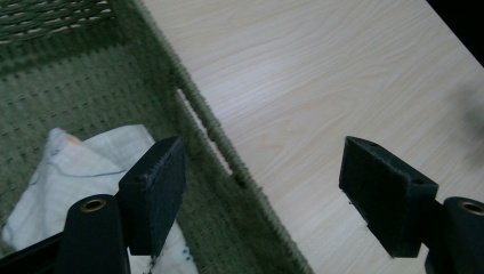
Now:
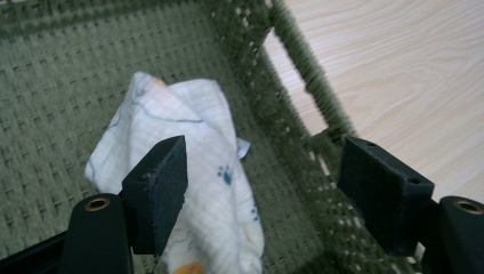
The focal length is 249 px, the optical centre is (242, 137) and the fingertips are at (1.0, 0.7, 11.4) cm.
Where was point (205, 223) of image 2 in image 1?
out of view
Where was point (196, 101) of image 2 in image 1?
[122, 148]
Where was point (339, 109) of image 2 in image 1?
[235, 157]
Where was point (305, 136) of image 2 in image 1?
[223, 176]
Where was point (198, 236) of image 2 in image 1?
out of view
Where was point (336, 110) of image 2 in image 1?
[233, 157]
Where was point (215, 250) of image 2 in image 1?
out of view
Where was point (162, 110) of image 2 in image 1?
[78, 167]
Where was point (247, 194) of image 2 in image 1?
[176, 236]
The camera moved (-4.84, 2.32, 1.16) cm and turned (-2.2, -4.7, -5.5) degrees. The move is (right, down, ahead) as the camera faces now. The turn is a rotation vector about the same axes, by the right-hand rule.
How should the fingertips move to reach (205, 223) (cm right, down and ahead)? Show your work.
In image 1: out of view, so can't triangulate
Depth ~ 15.1 cm
Right of the camera = (x - centre x) * depth / focal length = (205 - 242) * 15.1 / 249 = -2.2 cm
Down from the camera = (y - centre y) * depth / focal length = (223 - 137) * 15.1 / 249 = 5.2 cm
From the fingertips = (right, down, depth) - fingertips = (-2.2, 5.2, 15.1) - (1.0, 0.7, 11.4) = (-3.2, 4.5, 3.7) cm
Between the fingers? no
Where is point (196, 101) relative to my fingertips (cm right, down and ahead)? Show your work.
In image 1: (122, 148)
Lens distortion: small
With the camera's turn undone = (122, 148) rotated by (2.2, 4.7, 5.5) degrees = (146, 128)
Disparity in x = 146 - 196 = -50 px
Pixels from centre = 146 - 242 = -96 px
Depth = (focal length * move right - pixels from centre * move ahead) / disparity = (249 * (-4.84) - (-96) * 1.16) / (-50) = (-1205.16 - (-111.36)) / (-50) = -1093.8 / (-50) = 21.9 cm
Right of the camera = (x - centre x) * depth / focal length = (196 - 242) * 21.9 / 249 = -4.0 cm
Down from the camera = (y - centre y) * depth / focal length = (101 - 137) * 21.9 / 249 = -3.2 cm
From the fingertips = (right, down, depth) - fingertips = (-4.0, -3.2, 21.9) - (1.0, 0.7, 11.4) = (-5.0, -3.9, 10.5) cm
Between the fingers? no
